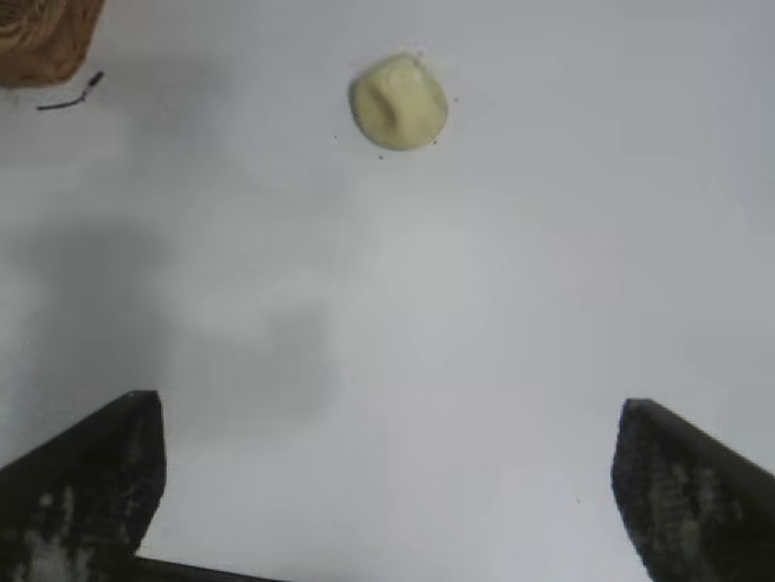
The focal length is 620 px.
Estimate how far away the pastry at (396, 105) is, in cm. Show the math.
Physical size ~ 6.0 cm
Opposite edges: (358, 125), (440, 84)
Apparent size = sqrt((440 - 358)**2 + (125 - 84)**2) = 92 px
Depth = focal length * physical size / apparent size = 620 * 6.0 / 92 = 40.4 cm
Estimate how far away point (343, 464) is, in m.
0.35
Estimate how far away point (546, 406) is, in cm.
35.9
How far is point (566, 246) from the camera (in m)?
0.38
